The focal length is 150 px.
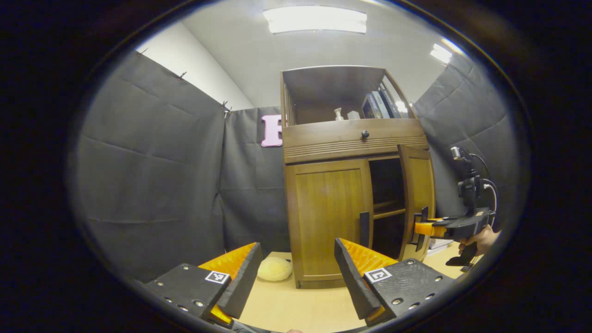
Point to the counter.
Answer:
(296,305)

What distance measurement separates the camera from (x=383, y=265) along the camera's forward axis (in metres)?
0.062

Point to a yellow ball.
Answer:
(274, 269)
